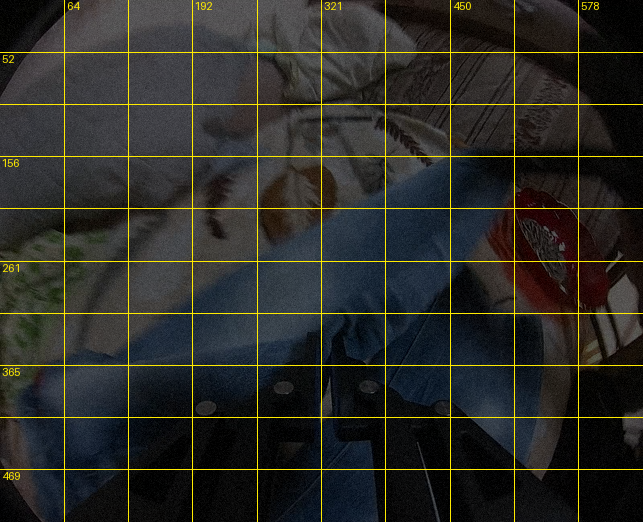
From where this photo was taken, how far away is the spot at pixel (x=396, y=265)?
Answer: 5.2 inches.
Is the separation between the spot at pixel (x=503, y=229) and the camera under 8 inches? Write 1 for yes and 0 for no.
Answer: 0
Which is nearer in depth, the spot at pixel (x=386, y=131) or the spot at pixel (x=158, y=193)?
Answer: The spot at pixel (x=158, y=193).
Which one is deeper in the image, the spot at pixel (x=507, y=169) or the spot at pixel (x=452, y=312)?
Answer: The spot at pixel (x=452, y=312).
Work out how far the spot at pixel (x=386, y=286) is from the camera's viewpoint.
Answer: 5.1 inches.
